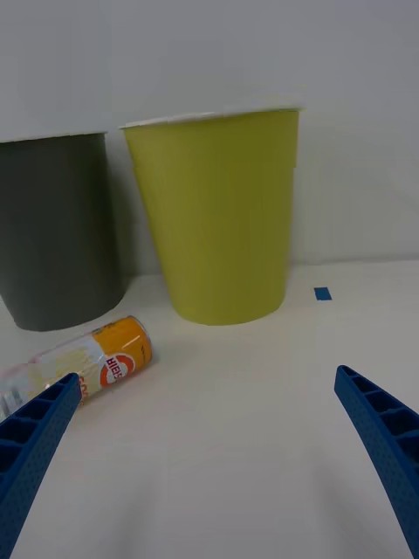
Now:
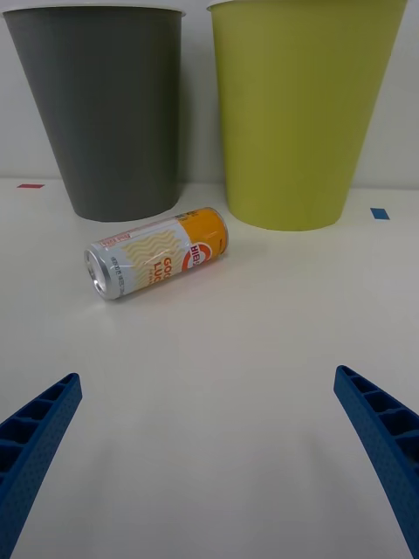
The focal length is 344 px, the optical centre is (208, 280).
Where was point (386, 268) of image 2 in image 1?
[321, 360]
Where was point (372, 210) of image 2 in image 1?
[315, 289]
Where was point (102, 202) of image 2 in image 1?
[37, 310]
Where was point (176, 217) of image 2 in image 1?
[91, 332]
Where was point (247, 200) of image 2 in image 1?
[182, 296]
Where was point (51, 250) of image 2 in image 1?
out of view
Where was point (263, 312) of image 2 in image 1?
[180, 432]
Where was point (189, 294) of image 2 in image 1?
[106, 415]
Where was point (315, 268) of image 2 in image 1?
[247, 368]
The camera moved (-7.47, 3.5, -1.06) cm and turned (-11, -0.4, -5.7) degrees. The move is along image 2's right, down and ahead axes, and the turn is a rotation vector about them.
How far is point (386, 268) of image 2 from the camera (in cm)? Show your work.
Match in image 1: (321, 360)
Lens distortion: small
Without the rotation = (321, 360) rotated by (11, 0.4, 5.7) degrees = (315, 303)
Disparity in x = 315 - 386 = -71 px
Pixels from centre = 315 - 208 = 107 px
Depth = (focal length * move right - pixels from centre * move ahead) / disparity = (344 * (-7.47) - 107 * (-1.06)) / (-71) = (-2569.68 - (-113.42)) / (-71) = -2456.26 / (-71) = 34.6 cm
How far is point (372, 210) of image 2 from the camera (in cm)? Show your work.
Match in image 1: (315, 289)
Lens distortion: small
Without the rotation = (315, 289) rotated by (11, 0.4, 5.7) degrees = (321, 233)
Disparity in x = 321 - 372 = -51 px
Pixels from centre = 321 - 208 = 113 px
Depth = (focal length * move right - pixels from centre * move ahead) / disparity = (344 * (-7.47) - 113 * (-1.06)) / (-51) = (-2569.68 - (-119.78)) / (-51) = -2449.9 / (-51) = 48.0 cm
